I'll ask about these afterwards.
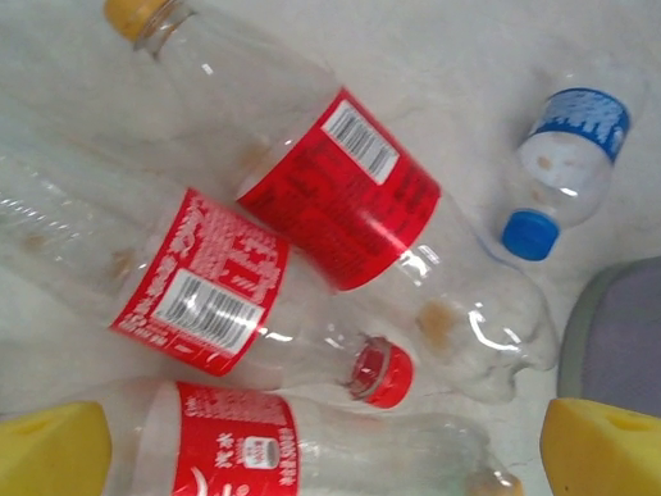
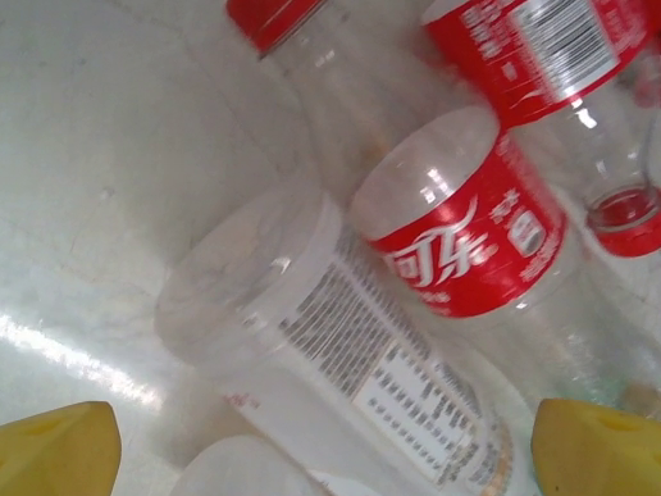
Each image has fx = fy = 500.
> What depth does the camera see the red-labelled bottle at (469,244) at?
15.4 centimeters from the camera.
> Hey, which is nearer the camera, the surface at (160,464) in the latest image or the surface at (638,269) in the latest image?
the surface at (160,464) in the latest image
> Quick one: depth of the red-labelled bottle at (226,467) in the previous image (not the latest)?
It's roughly 16.8 centimeters from the lens.
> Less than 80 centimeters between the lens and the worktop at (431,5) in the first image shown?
yes
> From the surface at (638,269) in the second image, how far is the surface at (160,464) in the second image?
Roughly 24.9 centimeters in a straight line.
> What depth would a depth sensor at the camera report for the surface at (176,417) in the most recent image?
Depth: 19.7 centimeters.
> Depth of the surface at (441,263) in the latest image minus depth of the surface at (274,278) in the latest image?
2.9 centimeters more distance.
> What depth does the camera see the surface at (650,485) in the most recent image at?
Around 6.3 centimeters.
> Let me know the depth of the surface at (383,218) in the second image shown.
The depth is 15.9 centimeters.
